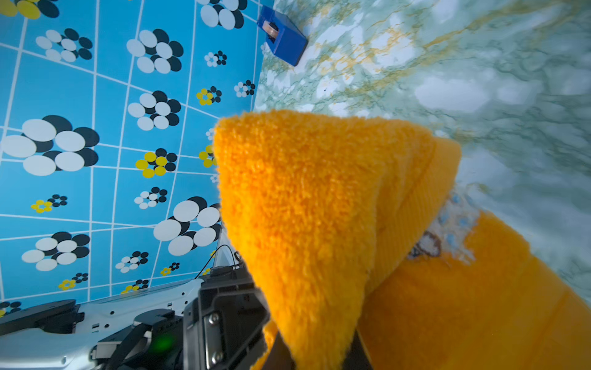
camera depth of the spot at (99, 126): 52.8 cm.
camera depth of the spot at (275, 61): 58.9 cm.
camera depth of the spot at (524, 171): 20.7 cm.
